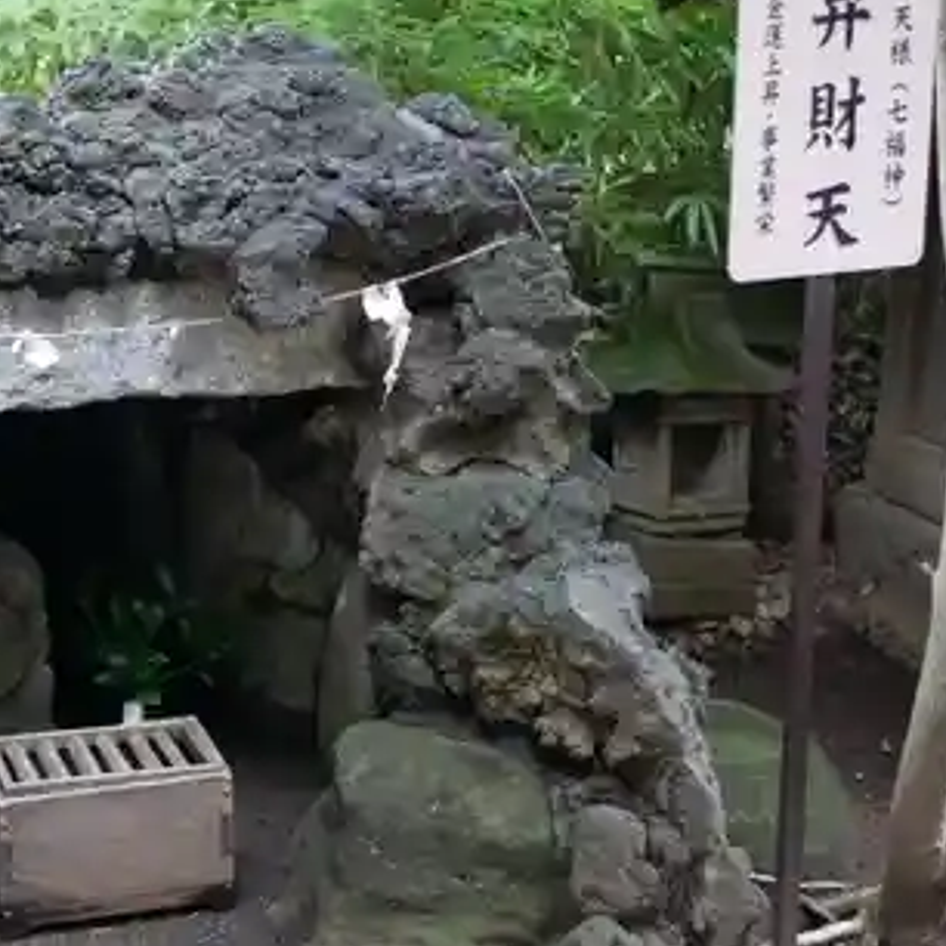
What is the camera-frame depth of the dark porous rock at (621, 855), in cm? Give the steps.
Edges: (616, 805), (616, 918)
Real size parallel to the image plane ≈ 26.9 cm
Apparent size = 918 − 805 = 113 px
Focal length ≈ 1920 px
Distance from the camera = focal length × real size / apparent size = 1920 × 26.9 / 113 = 457.1 cm
